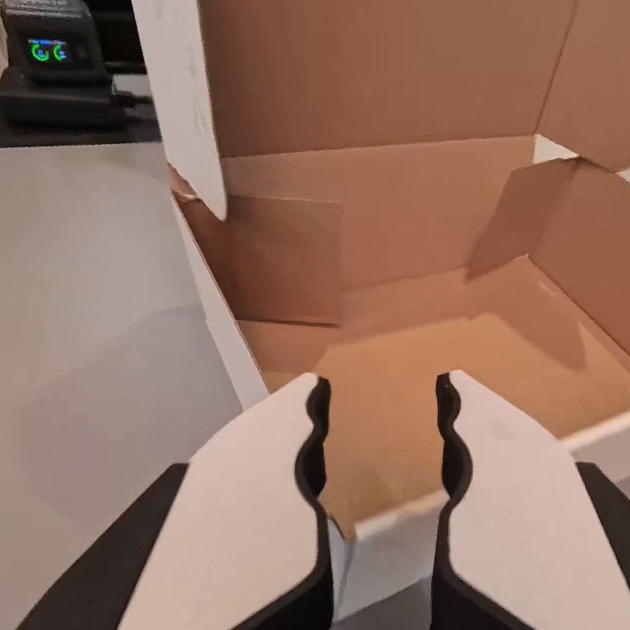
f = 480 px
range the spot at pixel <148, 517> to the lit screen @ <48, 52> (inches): 23.7
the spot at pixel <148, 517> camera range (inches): 3.2
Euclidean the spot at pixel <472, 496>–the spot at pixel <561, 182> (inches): 15.6
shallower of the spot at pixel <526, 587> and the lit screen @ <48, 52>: spot at pixel <526, 587>
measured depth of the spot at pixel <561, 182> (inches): 15.8
